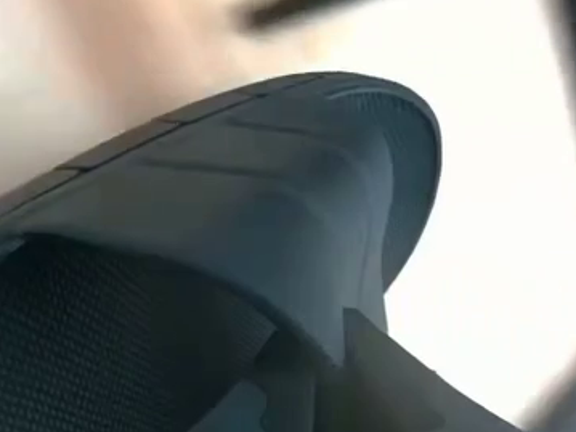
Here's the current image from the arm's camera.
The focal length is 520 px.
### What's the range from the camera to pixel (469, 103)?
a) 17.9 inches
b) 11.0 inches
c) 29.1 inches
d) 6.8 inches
b

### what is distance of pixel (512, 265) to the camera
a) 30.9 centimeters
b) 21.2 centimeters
a

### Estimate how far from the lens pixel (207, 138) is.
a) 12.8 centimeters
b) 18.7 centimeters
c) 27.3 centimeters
a

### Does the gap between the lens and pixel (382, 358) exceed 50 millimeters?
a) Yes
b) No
a

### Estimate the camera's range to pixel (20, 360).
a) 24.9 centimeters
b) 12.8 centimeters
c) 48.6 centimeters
b

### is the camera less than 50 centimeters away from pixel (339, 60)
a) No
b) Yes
b

